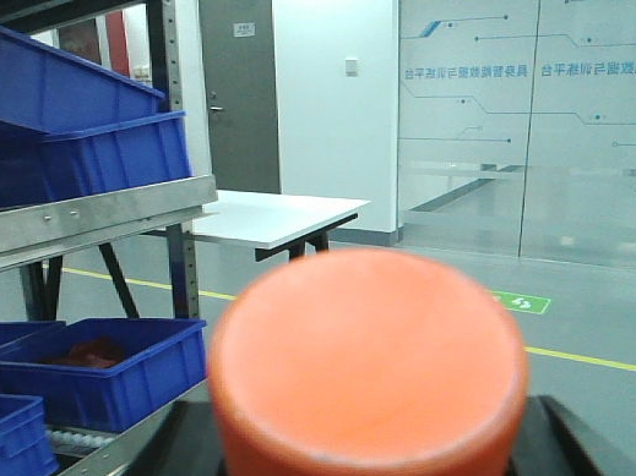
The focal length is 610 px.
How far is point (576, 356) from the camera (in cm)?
264.8
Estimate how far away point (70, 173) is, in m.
1.063
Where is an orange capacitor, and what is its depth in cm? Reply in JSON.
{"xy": [367, 416], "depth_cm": 7.2}
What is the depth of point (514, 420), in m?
0.075
